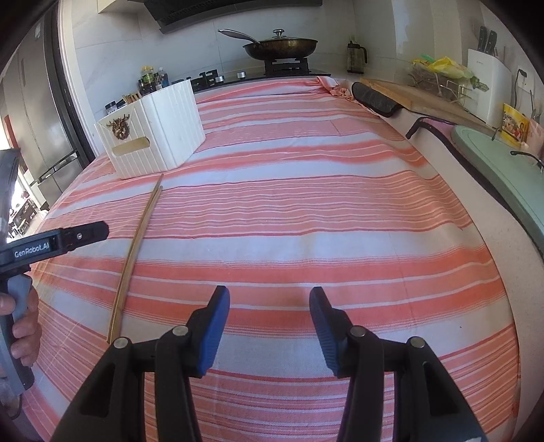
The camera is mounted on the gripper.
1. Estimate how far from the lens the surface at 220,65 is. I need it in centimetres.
88.6cm
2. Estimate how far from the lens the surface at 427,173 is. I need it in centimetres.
19.5cm
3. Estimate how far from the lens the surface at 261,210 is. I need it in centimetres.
19.2cm
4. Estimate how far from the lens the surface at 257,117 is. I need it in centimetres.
38.9cm
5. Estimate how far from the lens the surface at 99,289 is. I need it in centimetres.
14.9cm
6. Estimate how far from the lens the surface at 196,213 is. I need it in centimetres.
20.5cm
